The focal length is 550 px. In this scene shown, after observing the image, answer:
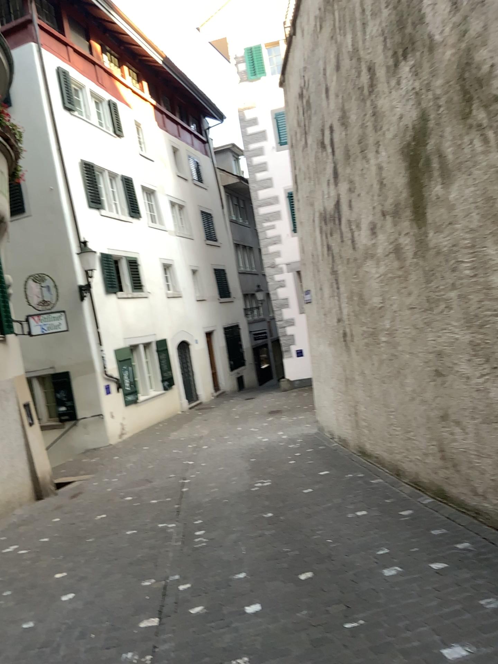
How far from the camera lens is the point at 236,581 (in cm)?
374

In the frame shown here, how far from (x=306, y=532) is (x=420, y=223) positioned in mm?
2600

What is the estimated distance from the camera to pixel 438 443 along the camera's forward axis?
4262mm

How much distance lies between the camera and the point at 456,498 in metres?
4.04

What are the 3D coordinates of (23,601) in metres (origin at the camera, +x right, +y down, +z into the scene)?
(-1.64, 2.02, 4.03)

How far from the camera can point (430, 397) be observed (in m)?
4.30

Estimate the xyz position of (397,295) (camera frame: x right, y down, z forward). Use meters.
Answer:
(1.31, -0.26, 4.86)

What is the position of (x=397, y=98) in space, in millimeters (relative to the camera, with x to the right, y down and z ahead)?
(1171, -1776, 4336)

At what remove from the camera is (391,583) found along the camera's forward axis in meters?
3.17

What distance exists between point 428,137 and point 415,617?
2944 millimetres

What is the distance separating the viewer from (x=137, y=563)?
455 centimetres

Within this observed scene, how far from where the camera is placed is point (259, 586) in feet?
11.7

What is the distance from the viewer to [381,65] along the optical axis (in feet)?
15.2

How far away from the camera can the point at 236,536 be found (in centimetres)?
472

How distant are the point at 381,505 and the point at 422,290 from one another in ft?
6.27

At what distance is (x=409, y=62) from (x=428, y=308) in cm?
179
